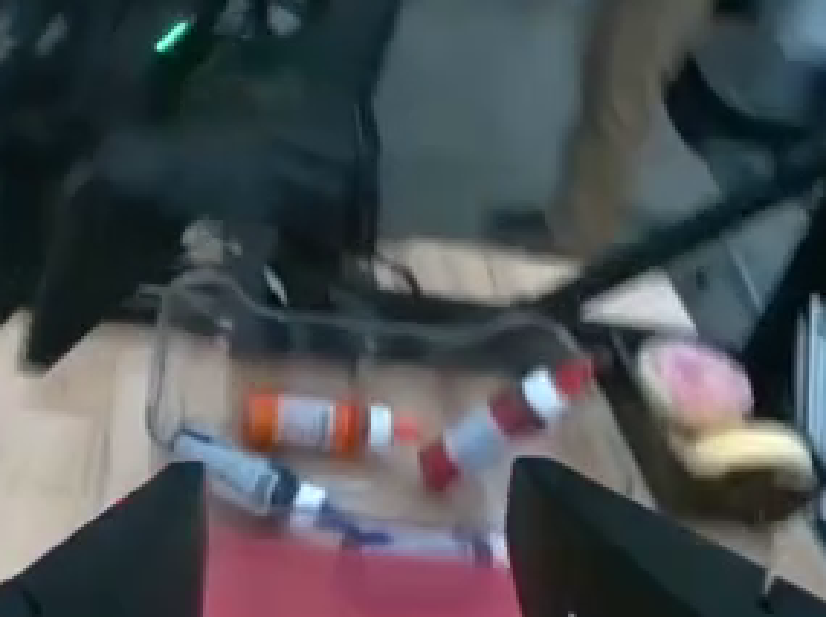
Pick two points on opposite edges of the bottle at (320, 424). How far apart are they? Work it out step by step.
Physical size: about 12.4 cm
Edges: (241, 419), (418, 431)
Size in pixels = sqrt((418 - 241)^2 + (431 - 419)^2) = 177 px
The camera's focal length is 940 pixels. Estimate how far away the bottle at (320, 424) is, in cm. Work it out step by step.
Depth = focal length * physical size / size in pixels = 940 * 12.4 / 177 = 65.9 cm
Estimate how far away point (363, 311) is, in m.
0.73
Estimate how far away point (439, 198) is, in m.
2.81
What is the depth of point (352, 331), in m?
0.71
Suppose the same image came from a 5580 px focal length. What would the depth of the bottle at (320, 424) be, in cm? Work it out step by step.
Depth = focal length * physical size / size in pixels = 5580 * 12.4 / 177 = 390.9 cm
